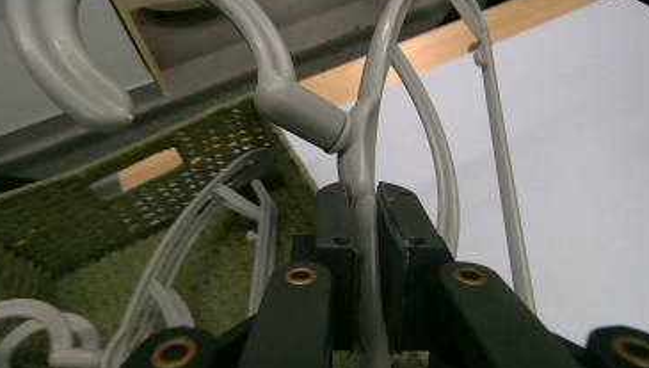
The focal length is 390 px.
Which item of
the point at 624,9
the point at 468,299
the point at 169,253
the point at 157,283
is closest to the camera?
the point at 468,299

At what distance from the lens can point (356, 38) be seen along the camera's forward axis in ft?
5.22

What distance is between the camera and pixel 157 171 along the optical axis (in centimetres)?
46.3

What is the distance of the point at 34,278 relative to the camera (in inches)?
13.43

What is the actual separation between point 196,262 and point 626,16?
27.28 inches

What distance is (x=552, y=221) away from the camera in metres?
0.39

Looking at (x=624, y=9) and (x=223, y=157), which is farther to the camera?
(x=624, y=9)

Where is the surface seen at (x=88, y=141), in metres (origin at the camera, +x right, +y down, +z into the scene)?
(-0.832, -0.150, 1.345)

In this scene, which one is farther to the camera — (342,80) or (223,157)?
(342,80)

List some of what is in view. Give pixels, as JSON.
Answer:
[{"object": "pale grey plastic clothes hanger", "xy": [360, 148]}]

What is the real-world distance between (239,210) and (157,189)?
0.08m

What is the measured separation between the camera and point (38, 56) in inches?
3.95

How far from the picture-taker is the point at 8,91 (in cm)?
117.3

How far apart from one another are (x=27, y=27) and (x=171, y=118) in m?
1.38

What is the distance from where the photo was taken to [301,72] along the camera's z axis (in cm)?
148.4

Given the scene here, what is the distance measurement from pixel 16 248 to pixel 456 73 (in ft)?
1.74

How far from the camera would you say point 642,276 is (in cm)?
34.6

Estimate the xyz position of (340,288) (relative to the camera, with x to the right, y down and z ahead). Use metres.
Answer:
(0.003, 0.021, 0.076)
